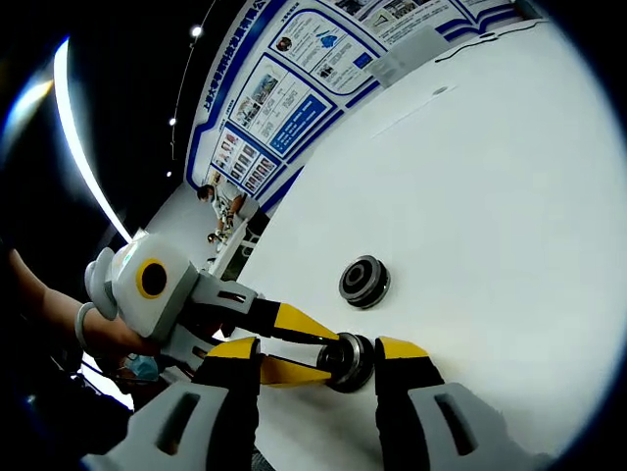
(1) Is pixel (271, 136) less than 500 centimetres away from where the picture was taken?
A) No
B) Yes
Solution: B) Yes
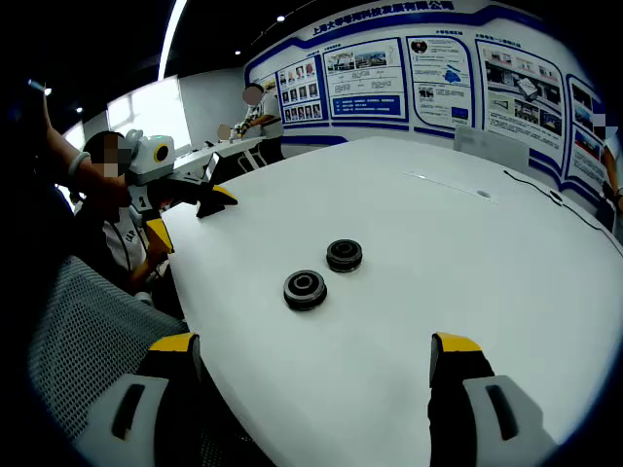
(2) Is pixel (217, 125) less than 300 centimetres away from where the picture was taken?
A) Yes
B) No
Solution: B) No
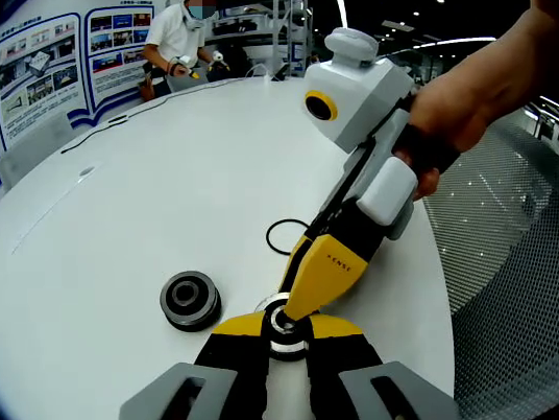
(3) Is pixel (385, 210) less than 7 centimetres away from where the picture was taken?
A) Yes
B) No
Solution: B) No
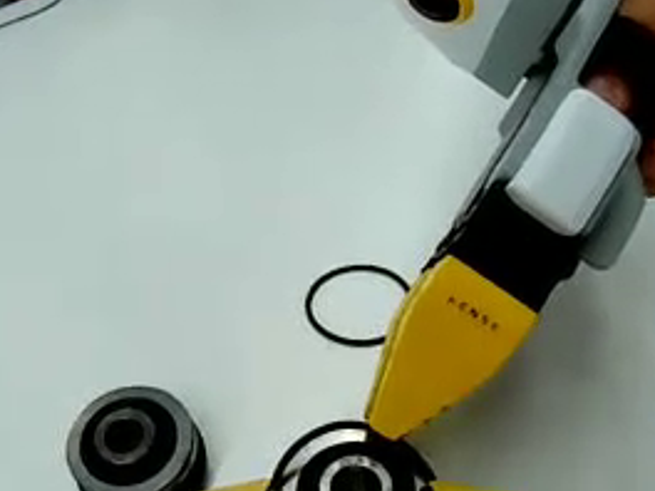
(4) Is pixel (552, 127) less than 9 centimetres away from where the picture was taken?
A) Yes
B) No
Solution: B) No
